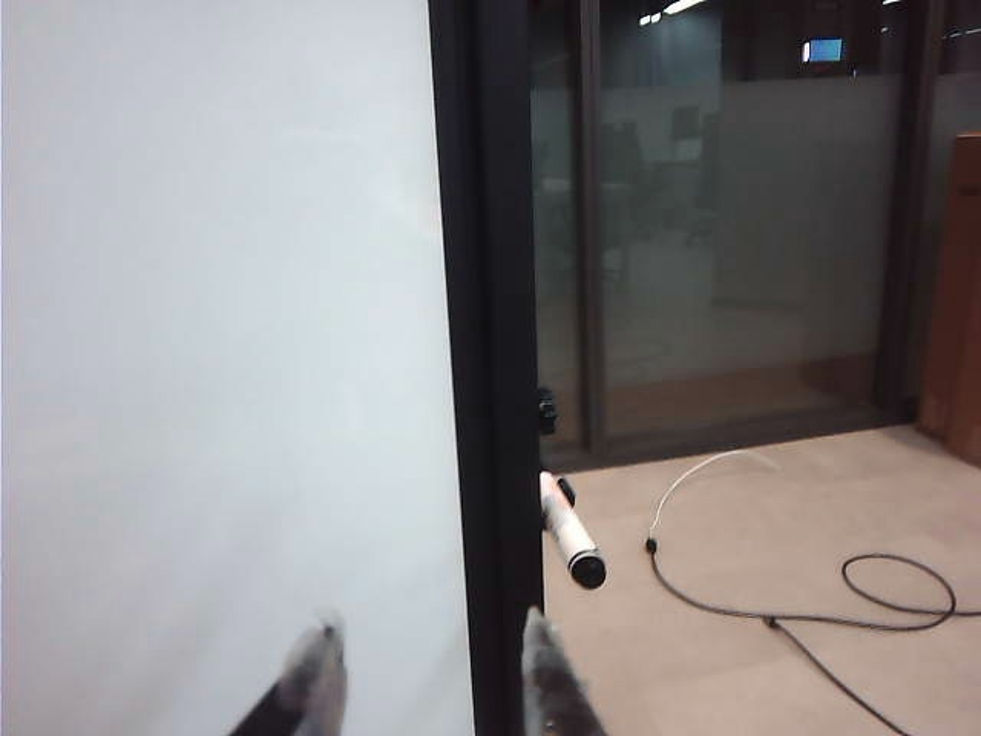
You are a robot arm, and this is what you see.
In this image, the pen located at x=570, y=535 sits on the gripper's right.
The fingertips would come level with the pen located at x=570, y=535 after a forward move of 6.5 inches.
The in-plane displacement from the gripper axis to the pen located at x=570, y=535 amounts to 1.5 inches right and 5.8 inches down.
